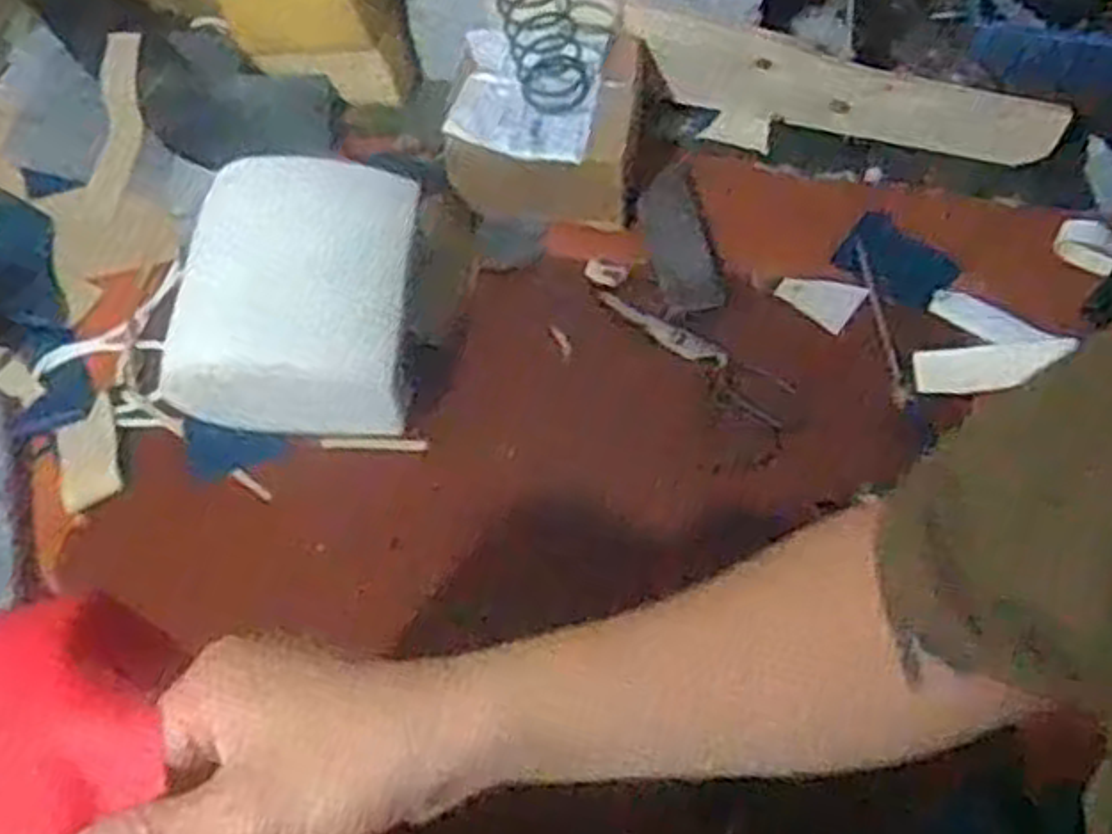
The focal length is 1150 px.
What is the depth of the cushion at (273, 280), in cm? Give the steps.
Edges: (287, 156), (287, 437)
Physical size ≈ 21.8 cm
Size in pixels = 437 − 156 = 281 px
Distance = focal length × physical size ÷ size in pixels = 1150 × 21.8 ÷ 281 = 89.2 cm
